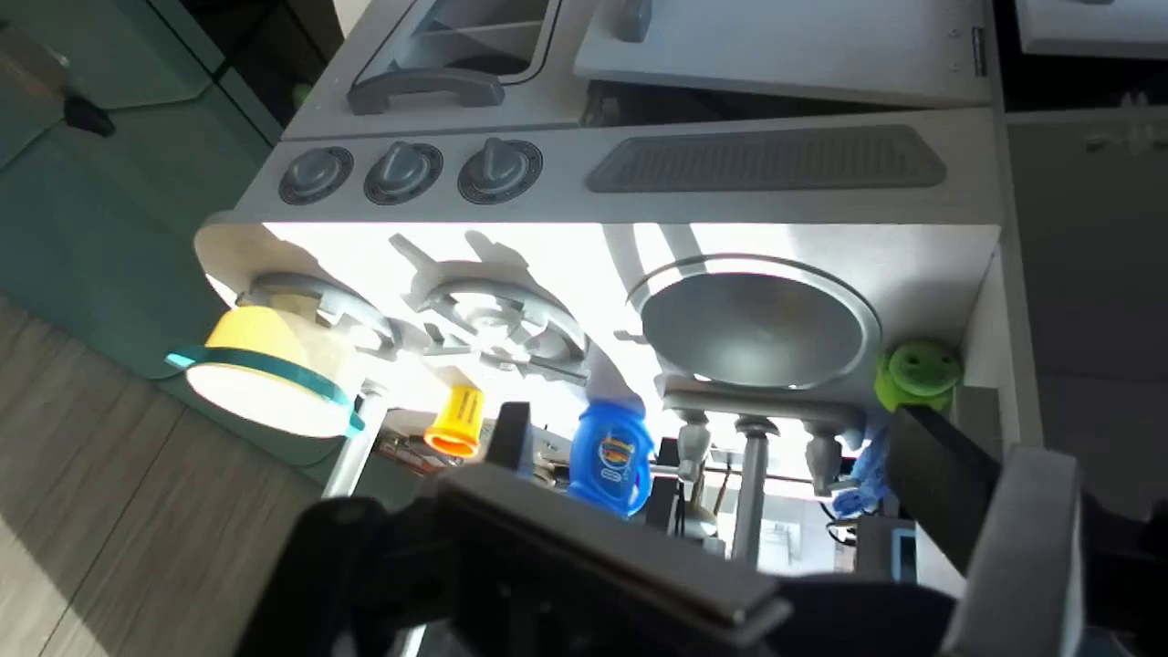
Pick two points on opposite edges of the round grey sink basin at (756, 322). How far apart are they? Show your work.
Physical size ≈ 15.0 cm
Edge pixels: (642, 319), (879, 326)
Size in the image = √((879 - 642)² + (326 - 319)²) = 237 px
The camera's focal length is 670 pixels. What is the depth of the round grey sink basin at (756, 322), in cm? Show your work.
Distance from the camera = focal length · physical size / size in the image = 670 · 15.0 / 237 = 42.4 cm
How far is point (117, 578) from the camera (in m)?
1.874
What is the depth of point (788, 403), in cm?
51.6
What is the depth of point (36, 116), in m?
1.558
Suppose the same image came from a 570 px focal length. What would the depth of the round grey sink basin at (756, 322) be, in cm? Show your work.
Distance from the camera = focal length · physical size / size in the image = 570 · 15.0 / 237 = 36.1 cm
